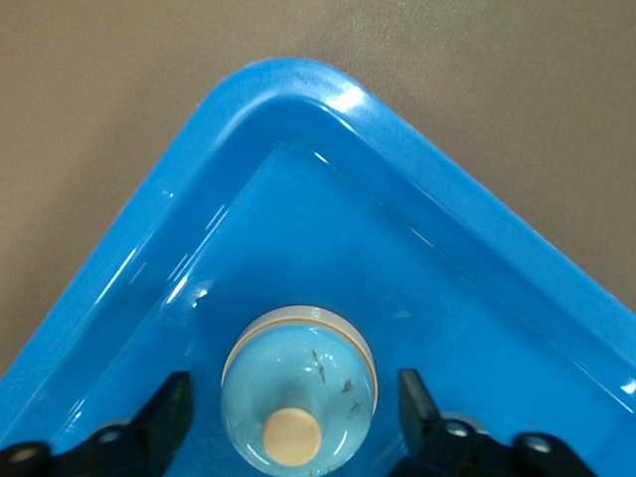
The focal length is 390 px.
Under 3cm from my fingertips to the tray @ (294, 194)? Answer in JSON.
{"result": false}
